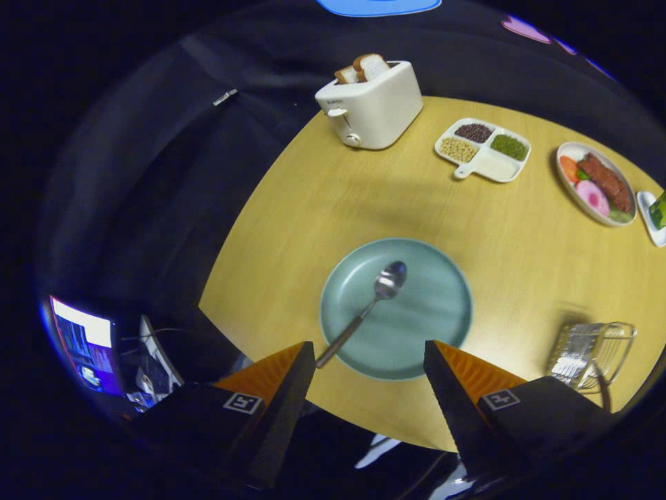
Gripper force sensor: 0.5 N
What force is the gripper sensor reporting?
0.5 N

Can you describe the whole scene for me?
A two-fingered gripper with orange inner pads reaches over a light wood table, where a metal spoon rests on a pale green plate. Behind it are a white toaster with bread in it, a divided dish of beans or grains, and an oval dish of food, with a wire holder off to the right. Dark fabric surrounds the table, and a lit screen shows at the left.

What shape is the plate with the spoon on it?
Round

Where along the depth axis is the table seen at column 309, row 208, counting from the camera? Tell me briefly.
About 426 mm.

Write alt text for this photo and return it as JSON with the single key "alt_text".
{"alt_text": "Wide-angle view from a gripper over a wooden table with a spoon on a plate, a toaster holding bread, and dishes of food."}

